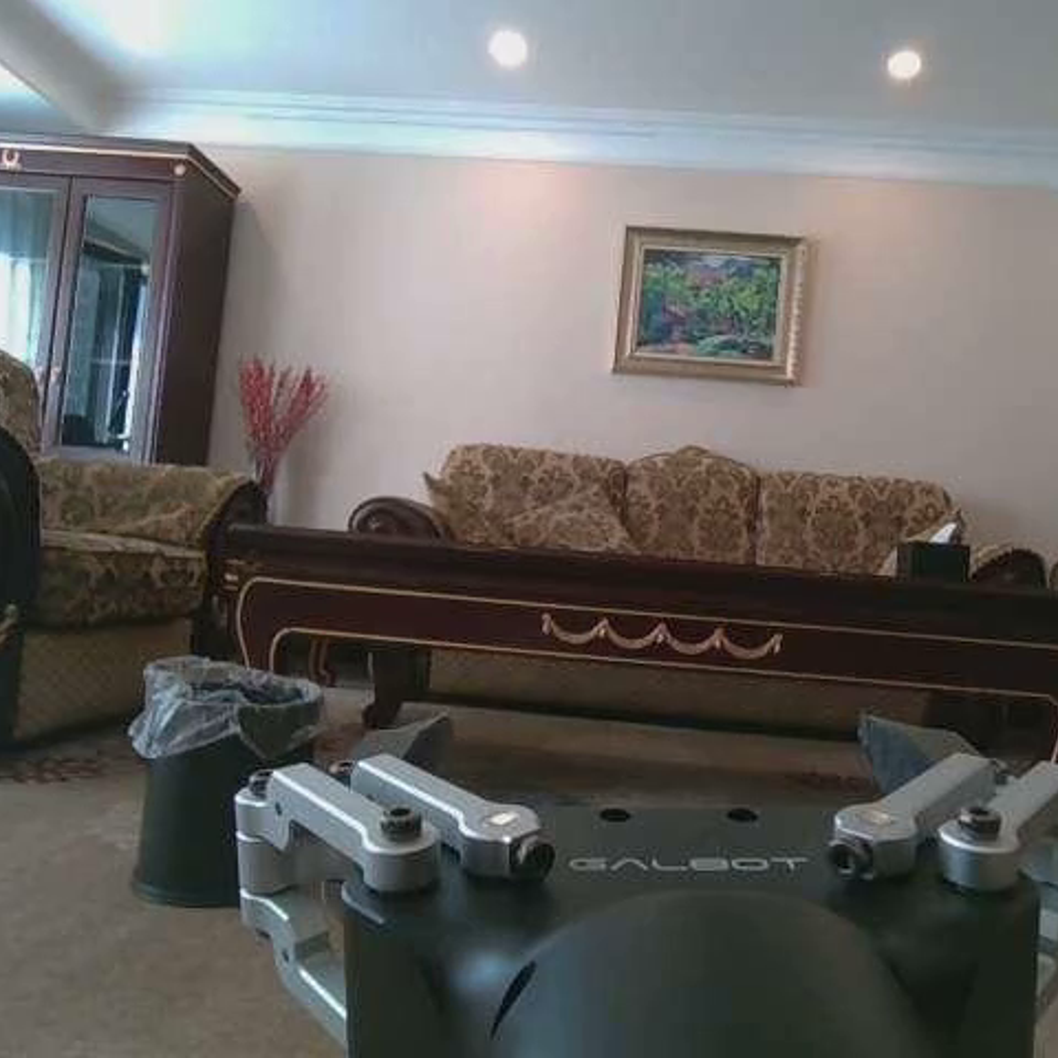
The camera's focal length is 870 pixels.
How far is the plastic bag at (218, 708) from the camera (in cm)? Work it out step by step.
Actual size ≈ 21.8 cm
Endpoints: (147, 707), (321, 710)
Size in the image = √((321 − 147)² + (710 − 707)²) = 174 px
Depth = focal length × actual size ÷ size in the image = 870 × 21.8 ÷ 174 = 109.0 cm
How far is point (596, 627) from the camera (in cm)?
165.0
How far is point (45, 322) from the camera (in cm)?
352.6
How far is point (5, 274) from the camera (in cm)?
358.5
